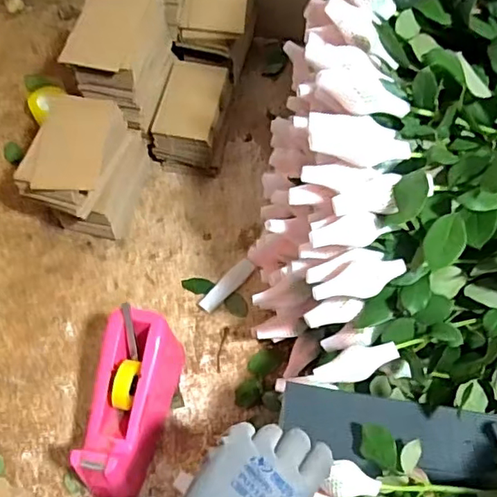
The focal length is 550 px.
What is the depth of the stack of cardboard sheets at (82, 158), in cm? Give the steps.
Edge pixels: (117, 106), (60, 222)
Physical span ≈ 17.0 cm
Apparent span = √((117 − 60)² + (222 − 106)²) = 129 px
Distance = focal length × physical span ÷ apparent span = 550 × 17.0 ÷ 129 = 72.5 cm
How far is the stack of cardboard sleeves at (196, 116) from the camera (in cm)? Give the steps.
Edge pixels: (201, 63), (182, 166)
Physical span ≈ 15.5 cm
Apparent span = √((201 − 182)² + (166 − 63)²) = 105 px
Distance = focal length × physical span ÷ apparent span = 550 × 15.5 ÷ 105 = 81.2 cm
